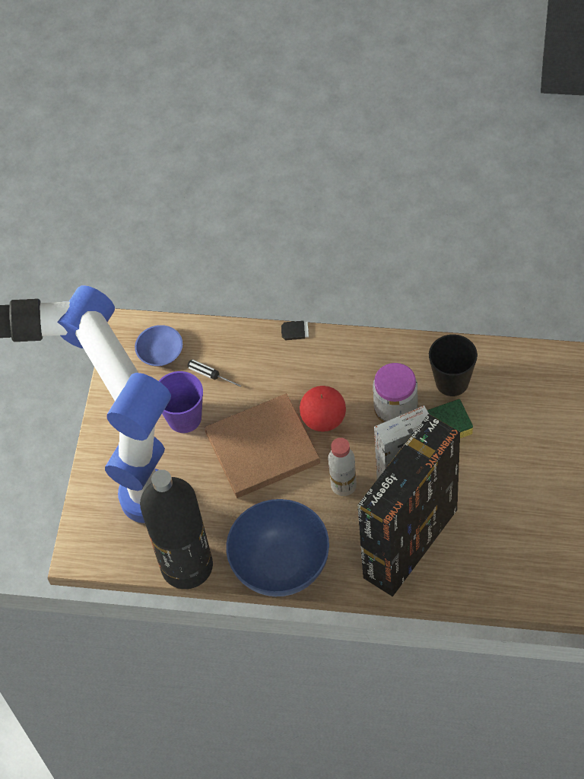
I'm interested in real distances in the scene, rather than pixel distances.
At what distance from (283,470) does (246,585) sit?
0.785 ft

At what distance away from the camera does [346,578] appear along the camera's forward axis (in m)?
2.718

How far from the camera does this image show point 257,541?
9.025 feet

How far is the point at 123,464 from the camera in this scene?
8.693 feet

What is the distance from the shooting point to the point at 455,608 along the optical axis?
2.678 metres

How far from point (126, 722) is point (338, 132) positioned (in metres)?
2.076

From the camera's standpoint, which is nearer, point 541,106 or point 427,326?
point 427,326

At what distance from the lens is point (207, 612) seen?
3.611 m

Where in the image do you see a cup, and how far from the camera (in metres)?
(452, 364), 2.896 metres

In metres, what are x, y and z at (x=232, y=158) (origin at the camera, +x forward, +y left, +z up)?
(4.253, 0.154, 0.595)

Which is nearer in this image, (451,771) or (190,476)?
(451,771)

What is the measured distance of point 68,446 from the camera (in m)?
3.848

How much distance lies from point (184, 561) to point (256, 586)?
5.44 inches

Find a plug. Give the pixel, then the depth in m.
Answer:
(294,330), 2.964 m

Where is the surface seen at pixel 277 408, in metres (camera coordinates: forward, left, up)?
(2.868, 0.026, -0.034)

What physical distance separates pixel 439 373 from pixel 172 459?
0.485 m

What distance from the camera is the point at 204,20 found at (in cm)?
450.4

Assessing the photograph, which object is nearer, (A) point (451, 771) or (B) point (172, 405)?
(A) point (451, 771)

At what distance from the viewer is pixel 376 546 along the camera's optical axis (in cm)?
256.7
